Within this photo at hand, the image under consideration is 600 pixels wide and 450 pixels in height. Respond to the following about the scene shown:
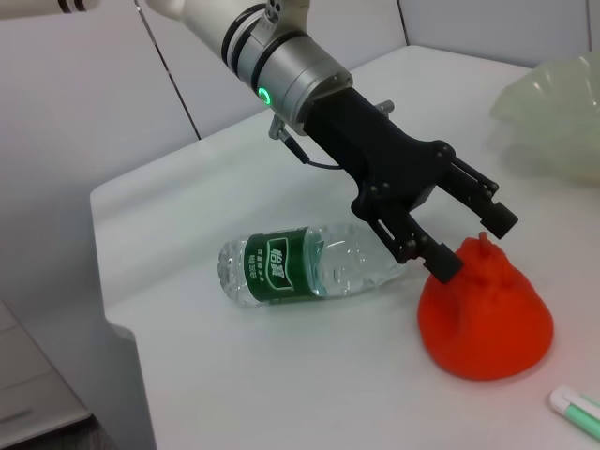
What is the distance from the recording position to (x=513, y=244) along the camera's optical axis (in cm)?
46.2

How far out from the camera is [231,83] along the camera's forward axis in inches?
36.03

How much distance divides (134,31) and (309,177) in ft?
1.190

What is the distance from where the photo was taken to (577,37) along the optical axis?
0.666 metres

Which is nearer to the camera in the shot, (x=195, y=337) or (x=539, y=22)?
(x=195, y=337)

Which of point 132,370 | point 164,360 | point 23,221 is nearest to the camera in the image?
point 164,360

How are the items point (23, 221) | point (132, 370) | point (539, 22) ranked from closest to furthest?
point (539, 22) → point (23, 221) → point (132, 370)

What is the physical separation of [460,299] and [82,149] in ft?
2.246

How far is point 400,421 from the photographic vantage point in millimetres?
353

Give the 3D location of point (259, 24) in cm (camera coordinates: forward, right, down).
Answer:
(40.1, -3.3, -14.2)

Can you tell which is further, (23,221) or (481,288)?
(23,221)

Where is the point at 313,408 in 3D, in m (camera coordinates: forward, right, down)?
(0.384, 0.005, 0.123)

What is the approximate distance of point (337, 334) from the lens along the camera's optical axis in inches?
17.25

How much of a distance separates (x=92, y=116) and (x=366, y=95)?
41.1 centimetres

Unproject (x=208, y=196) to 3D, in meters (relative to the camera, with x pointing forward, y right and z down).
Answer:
(0.733, -0.126, -0.039)

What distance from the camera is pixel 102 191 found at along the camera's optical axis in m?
0.868

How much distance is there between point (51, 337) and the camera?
98.4 cm

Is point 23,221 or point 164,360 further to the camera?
point 23,221

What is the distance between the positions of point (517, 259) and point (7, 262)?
0.775m

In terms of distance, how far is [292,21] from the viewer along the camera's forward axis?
39.7 cm

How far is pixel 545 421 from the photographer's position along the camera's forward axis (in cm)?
32.3

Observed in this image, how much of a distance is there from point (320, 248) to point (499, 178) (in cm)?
21.4

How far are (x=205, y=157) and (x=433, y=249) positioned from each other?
0.568 m
